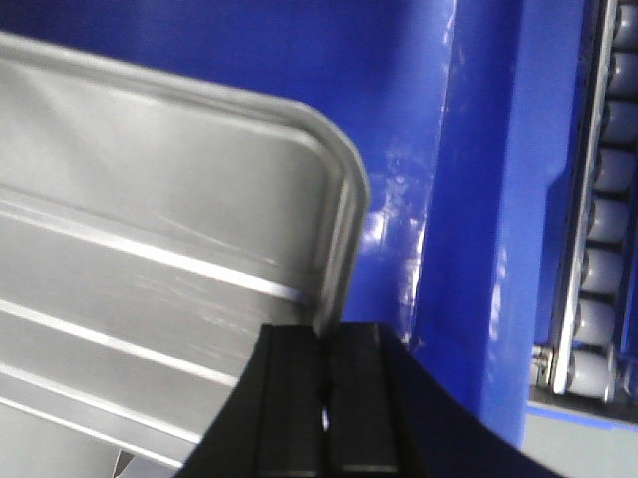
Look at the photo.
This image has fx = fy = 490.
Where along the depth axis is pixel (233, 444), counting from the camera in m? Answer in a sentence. Looking through the camera, pixel (233, 444) is about 0.072 m away.
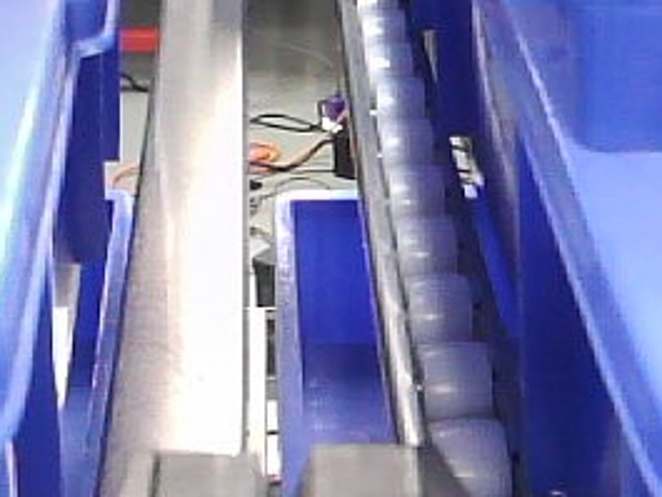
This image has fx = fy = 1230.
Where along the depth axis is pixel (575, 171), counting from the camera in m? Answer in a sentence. Looking through the camera, pixel (575, 171) is about 0.193 m away.
